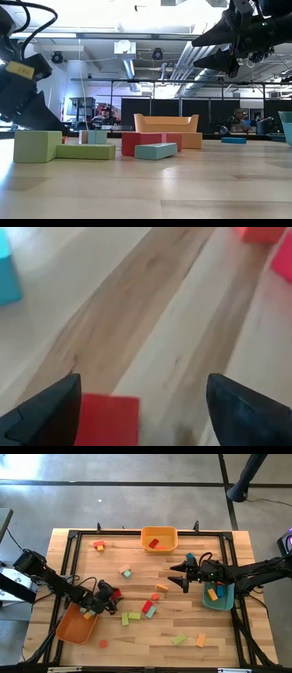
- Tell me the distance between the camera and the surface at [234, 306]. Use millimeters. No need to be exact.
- 179 millimetres.
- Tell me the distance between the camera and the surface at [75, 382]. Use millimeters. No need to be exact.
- 94 millimetres.
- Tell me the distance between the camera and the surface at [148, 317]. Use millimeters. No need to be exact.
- 165 millimetres.
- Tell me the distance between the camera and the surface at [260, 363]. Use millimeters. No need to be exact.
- 154 millimetres.
